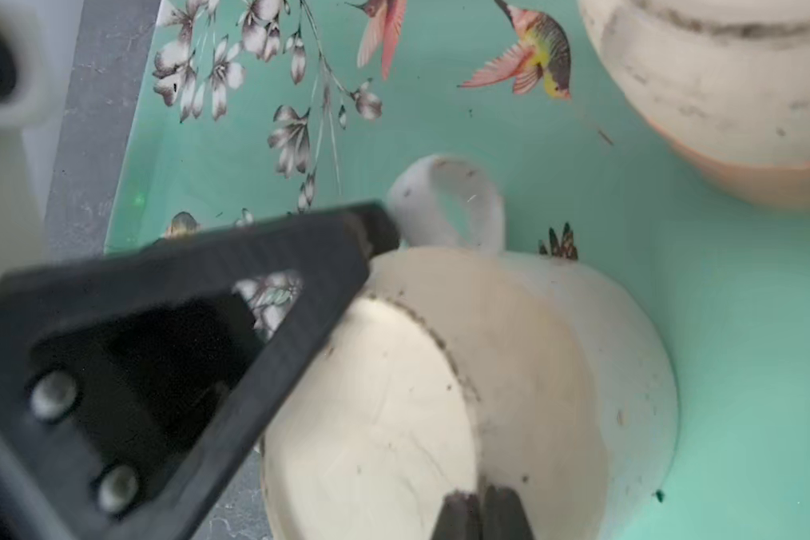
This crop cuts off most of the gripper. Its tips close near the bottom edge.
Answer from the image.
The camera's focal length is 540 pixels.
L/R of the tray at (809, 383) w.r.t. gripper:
Right
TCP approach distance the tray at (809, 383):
53 mm
